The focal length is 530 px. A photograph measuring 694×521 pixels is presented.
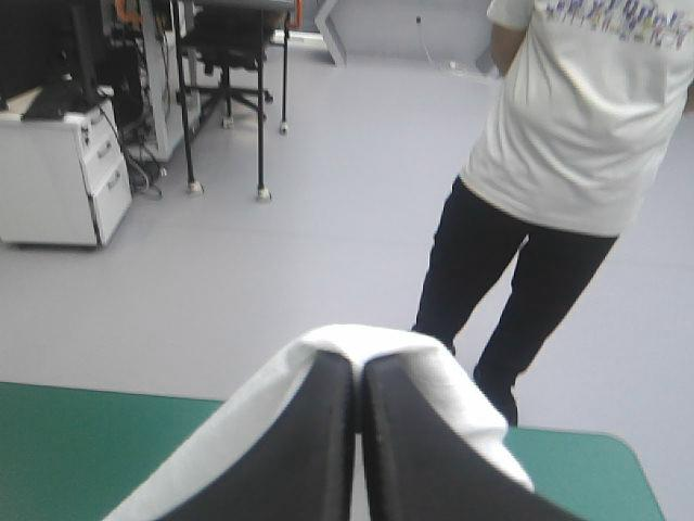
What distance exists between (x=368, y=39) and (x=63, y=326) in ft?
12.709

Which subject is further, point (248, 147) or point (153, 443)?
point (248, 147)

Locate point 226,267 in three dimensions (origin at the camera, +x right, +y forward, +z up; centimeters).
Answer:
(-51.3, 229.2, -13.9)

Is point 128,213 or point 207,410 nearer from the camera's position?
point 207,410

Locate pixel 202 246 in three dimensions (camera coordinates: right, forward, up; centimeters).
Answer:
(-64.7, 241.0, -5.3)

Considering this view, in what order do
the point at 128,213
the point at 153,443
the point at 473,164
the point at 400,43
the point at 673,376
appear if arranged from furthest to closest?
the point at 400,43
the point at 128,213
the point at 673,376
the point at 473,164
the point at 153,443

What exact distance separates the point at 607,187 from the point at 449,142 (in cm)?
255.6

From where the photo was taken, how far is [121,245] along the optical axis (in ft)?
7.775

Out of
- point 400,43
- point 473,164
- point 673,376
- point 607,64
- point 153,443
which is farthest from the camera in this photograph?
point 400,43

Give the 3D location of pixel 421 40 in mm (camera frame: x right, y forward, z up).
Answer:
(692, 4957, 1791)

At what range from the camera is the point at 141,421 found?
27.09 inches

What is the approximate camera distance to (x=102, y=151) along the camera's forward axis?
2265 mm

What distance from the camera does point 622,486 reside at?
2.178 feet

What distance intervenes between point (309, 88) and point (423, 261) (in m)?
2.396

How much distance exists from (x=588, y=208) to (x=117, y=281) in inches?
69.51

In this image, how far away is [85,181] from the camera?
7.020 ft

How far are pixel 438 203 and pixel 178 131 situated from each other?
61.35 inches

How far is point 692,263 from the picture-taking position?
263.0 centimetres

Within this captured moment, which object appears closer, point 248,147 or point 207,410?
point 207,410

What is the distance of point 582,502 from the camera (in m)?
0.642

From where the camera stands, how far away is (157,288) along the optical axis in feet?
7.047

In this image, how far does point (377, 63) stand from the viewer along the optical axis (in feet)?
16.751

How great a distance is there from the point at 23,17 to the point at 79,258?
938 mm
